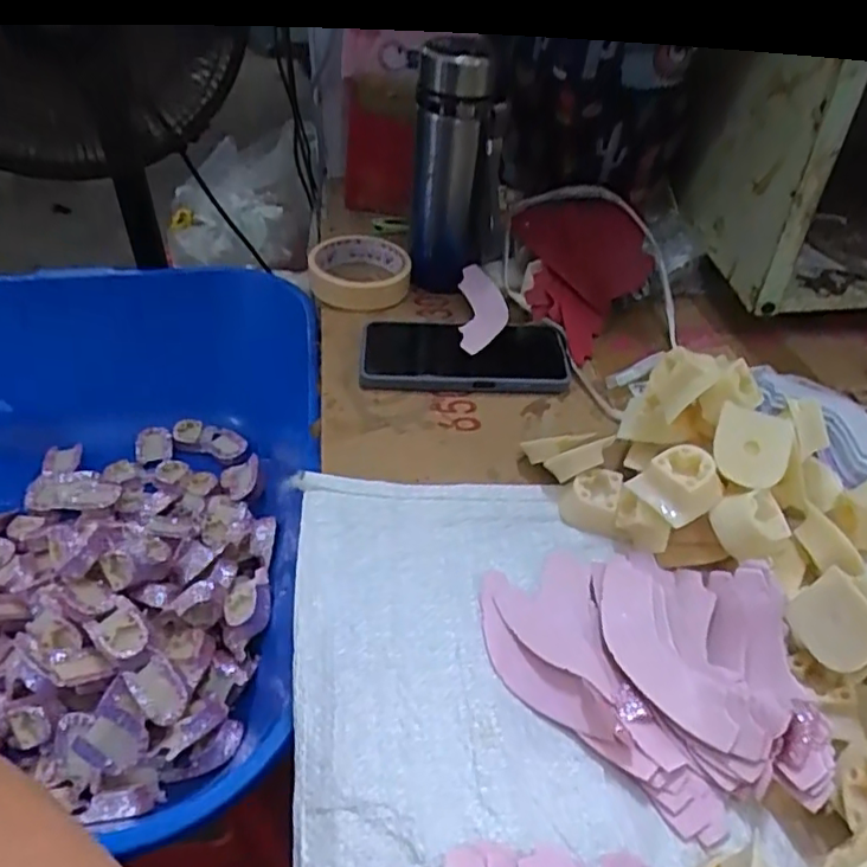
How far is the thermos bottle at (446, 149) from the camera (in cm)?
61.3
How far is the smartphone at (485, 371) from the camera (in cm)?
57.3
